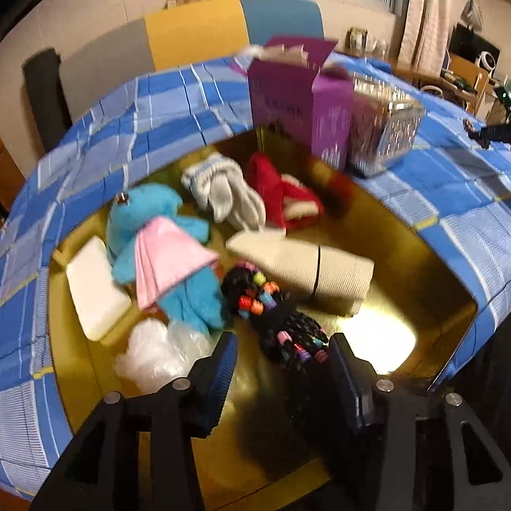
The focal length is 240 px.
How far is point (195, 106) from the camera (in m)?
0.438
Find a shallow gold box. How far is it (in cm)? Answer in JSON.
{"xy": [382, 342], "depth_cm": 16.6}
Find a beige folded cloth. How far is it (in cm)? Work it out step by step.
Pixel: (307, 267)
Edge pixels: (225, 244), (367, 291)
Size in pixels = sqrt((367 - 225)^2 + (291 - 244)^2) = 150 px
Physical size: about 10.1 cm
Distance from the camera = focal length * physical size / size in pixels = 240 * 10.1 / 150 = 16.2 cm
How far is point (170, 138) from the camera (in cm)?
33.4
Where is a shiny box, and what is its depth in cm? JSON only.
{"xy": [386, 126], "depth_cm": 19.7}
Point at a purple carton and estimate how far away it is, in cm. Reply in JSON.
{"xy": [300, 102], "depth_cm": 17.1}
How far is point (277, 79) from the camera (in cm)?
17.1
